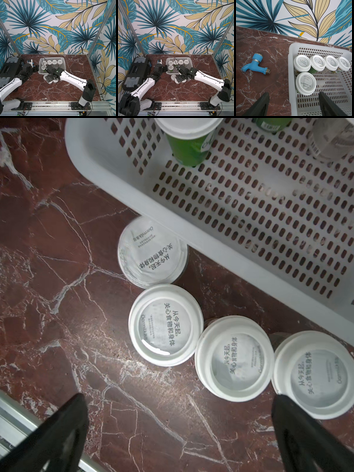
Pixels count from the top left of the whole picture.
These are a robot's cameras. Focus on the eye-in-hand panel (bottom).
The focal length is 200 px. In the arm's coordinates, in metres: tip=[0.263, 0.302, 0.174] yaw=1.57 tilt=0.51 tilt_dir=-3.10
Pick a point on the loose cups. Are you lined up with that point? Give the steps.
Loose cups: pixel (165, 325)
Where the gripper would land: (182, 357)
Gap right in the picture ≈ -0.017 m
Gap up in the picture ≈ 0.025 m
Picture right, in the arm's axes = (cos(yaw), sin(yaw)) = (cos(1.57), sin(1.57)) = (0.001, 1.000)
Picture up, in the arm's axes = (-sin(yaw), cos(yaw)) = (-1.000, 0.001)
Move = gap right * picture right + gap up * picture up = -0.017 * (0.001, 1.000) + 0.025 * (-1.000, 0.001) = (-0.025, -0.017) m
Goal = tip + move = (0.263, 0.302) + (-0.025, -0.017) = (0.238, 0.285) m
Distance to move = sqrt((-0.025)^2 + (-0.017)^2) = 0.030 m
Lined up (within 0.02 m)? 0.030 >= 0.02, so no
